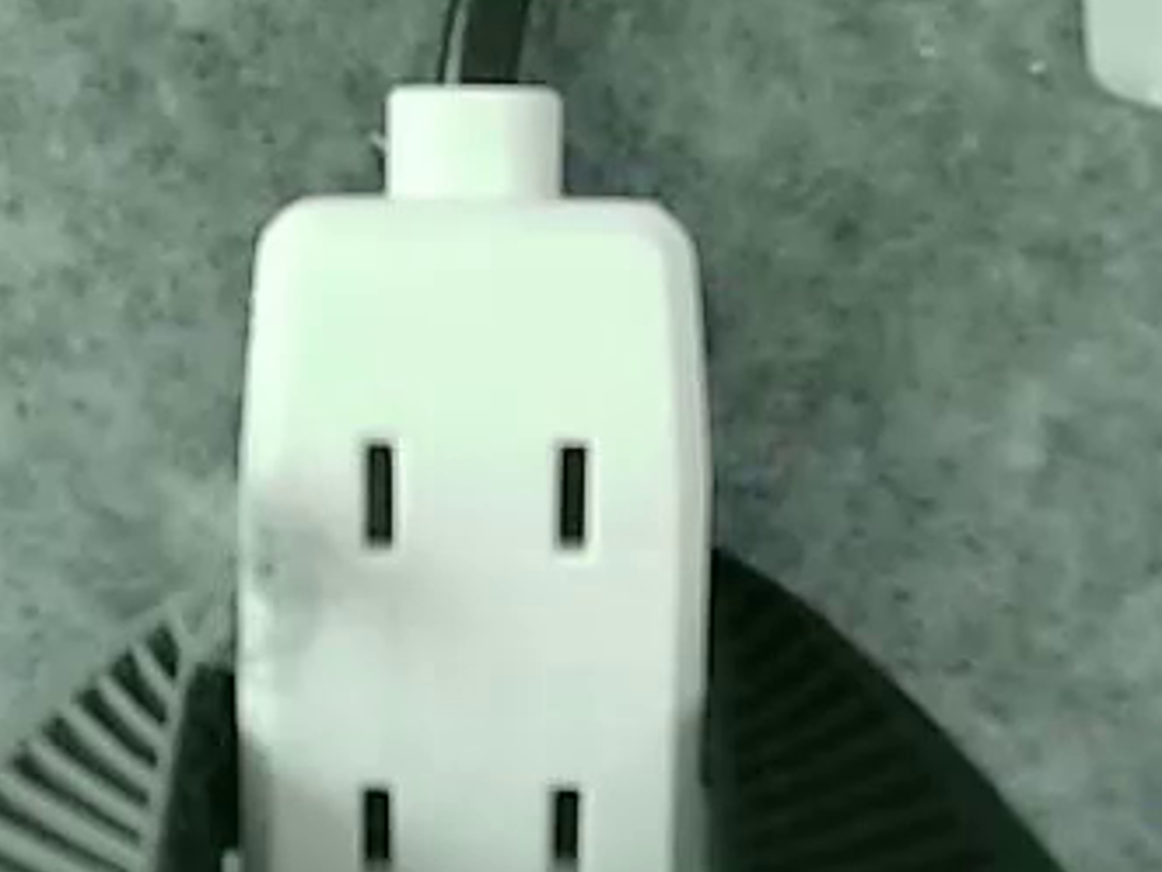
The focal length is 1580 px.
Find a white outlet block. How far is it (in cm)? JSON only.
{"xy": [477, 386], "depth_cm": 9.6}
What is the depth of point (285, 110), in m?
0.116
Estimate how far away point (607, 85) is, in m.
0.118
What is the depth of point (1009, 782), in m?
0.138
